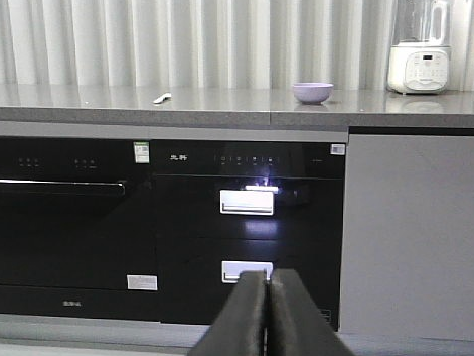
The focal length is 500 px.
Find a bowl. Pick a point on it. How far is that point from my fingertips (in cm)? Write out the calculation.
Where the fingertips would meet: pixel (269, 306), depth ≈ 12.0 cm
Bowl: pixel (308, 92), depth ≈ 151.1 cm
Ahead = object depth - fingertip depth = 151.1 - 12.0 = 139.1 cm
Right of the fingertips ≈ 11.8 cm
Down from the fingertips ≈ -29.9 cm
Distance = sqrt(ahead^2 + right^2 + down^2) = sqrt(139.1^2 + 11.8^2 + (-29.9)^2) = 142.8 cm
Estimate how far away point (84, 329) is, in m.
1.702
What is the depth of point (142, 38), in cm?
202.1
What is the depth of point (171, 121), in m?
1.440
